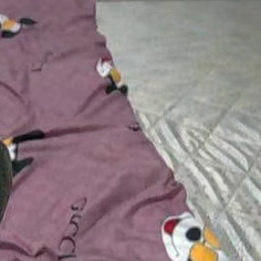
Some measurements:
| camera range to the surface at 29,231 (centimeters) | 51.4 |
| point-to-point distance the surface at 29,231–the surface at 104,221 (centimeters) | 8.8 |
| Euclidean the surface at 30,233–the surface at 195,65 (centimeters) | 59.4 |
| nearer of the surface at 93,13 and the surface at 14,47 | surface at 14,47 |
| true distance the surface at 93,13 to the surface at 14,47 (centimeters) | 25.9 |
| camera-nearest of the surface at 195,65 and the surface at 30,233 | surface at 30,233 |
